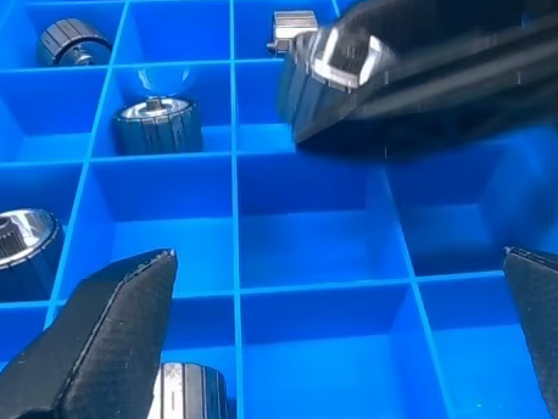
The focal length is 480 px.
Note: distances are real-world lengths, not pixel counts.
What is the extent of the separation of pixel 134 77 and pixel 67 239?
3.46 inches

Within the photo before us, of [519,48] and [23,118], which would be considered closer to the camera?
[519,48]

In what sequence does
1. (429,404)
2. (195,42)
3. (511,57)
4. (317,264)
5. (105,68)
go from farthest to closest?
(195,42), (105,68), (317,264), (429,404), (511,57)

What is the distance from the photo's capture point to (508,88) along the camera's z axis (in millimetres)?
107

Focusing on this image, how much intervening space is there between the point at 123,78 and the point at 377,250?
0.127m

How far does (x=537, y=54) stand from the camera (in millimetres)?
108

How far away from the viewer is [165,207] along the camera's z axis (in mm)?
188

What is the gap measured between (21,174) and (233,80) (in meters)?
0.088

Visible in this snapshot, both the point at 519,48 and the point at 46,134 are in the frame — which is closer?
the point at 519,48

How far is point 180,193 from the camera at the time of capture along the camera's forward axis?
0.184 metres

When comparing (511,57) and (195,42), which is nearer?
(511,57)

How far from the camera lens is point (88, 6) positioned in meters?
0.232

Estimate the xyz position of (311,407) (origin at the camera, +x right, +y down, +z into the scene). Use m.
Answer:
(0.010, 0.061, 0.147)

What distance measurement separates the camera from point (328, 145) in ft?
0.405

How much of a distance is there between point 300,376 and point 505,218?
99 mm

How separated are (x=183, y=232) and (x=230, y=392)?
0.066m

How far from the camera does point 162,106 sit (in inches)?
7.82

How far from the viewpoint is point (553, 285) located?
84 mm

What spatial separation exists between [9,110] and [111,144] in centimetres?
5.3

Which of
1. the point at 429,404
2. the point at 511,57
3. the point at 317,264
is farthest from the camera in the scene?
the point at 317,264

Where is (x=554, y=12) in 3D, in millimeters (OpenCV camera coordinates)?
(68, -49, 117)

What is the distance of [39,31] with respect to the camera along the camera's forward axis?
0.236m

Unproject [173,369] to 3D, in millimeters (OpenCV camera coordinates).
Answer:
(-28, 44, 130)
